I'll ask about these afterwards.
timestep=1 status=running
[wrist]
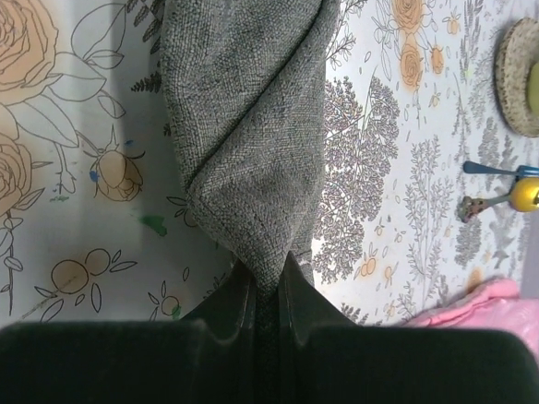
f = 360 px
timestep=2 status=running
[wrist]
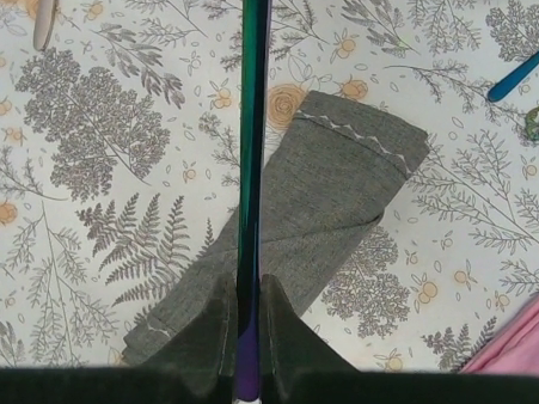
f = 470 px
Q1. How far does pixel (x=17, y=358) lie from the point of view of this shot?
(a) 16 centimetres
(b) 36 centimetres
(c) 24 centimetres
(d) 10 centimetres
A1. b

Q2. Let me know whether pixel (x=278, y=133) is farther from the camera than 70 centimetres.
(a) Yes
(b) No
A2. b

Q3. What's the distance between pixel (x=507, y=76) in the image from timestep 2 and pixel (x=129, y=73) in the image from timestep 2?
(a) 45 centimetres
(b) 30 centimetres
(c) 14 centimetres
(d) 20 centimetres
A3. b

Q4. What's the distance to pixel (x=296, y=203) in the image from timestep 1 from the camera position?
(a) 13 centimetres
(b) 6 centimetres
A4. a

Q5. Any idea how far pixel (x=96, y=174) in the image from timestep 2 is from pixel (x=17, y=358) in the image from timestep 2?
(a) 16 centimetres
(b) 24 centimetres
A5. a

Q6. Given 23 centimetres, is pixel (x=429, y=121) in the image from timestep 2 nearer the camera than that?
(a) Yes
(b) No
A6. b

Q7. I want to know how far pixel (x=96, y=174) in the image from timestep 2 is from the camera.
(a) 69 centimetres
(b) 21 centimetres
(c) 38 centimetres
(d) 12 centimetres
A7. c

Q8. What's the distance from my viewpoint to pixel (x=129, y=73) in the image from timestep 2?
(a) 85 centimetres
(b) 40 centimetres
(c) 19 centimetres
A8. b

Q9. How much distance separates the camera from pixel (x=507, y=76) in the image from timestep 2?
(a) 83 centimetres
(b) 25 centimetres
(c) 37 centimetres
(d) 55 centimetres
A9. c

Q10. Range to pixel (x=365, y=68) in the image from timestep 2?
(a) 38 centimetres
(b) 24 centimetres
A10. a

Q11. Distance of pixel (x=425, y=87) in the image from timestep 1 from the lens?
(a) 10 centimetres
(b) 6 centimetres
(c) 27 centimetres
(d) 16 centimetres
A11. c

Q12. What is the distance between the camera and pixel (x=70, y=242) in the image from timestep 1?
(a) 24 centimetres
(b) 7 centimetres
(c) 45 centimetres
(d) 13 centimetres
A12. d

